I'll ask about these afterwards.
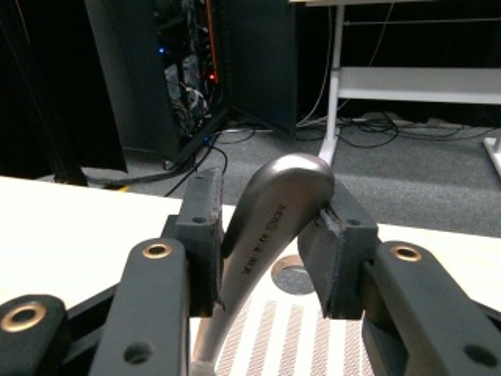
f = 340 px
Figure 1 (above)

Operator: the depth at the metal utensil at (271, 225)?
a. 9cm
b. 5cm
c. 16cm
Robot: a
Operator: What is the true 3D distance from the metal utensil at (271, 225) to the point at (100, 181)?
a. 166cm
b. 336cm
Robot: a
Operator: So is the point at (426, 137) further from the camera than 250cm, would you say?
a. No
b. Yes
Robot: a
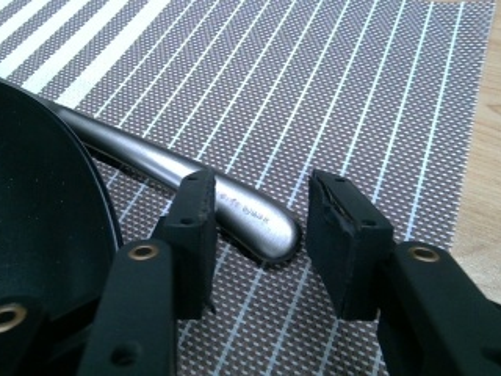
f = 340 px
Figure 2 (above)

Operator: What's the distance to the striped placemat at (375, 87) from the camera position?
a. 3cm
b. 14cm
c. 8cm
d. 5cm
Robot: b
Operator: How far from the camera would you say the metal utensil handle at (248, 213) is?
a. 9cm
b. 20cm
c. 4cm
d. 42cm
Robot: a
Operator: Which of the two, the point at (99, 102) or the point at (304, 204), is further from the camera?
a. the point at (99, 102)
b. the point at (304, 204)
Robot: a
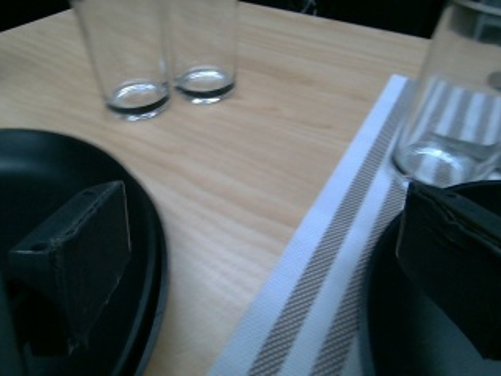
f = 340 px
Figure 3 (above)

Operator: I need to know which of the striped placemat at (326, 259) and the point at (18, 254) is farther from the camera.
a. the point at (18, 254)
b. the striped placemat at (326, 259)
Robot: b
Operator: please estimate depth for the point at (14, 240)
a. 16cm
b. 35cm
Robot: a
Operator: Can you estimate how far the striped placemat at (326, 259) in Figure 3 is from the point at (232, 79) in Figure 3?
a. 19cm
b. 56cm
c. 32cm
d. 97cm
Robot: a
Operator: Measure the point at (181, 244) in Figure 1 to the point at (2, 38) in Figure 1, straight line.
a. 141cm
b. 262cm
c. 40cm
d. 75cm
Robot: a
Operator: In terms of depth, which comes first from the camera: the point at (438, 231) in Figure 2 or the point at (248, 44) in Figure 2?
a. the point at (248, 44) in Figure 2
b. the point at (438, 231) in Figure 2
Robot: b
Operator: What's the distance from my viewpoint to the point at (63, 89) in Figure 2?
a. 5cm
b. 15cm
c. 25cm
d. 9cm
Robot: b
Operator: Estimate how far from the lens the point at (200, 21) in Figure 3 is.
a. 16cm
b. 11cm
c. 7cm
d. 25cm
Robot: d
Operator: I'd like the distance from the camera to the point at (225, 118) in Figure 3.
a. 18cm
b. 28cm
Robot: b
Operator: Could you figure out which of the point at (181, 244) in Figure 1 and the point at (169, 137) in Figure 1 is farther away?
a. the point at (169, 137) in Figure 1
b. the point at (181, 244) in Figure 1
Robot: a
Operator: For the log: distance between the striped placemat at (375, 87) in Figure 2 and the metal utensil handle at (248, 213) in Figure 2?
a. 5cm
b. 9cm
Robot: b
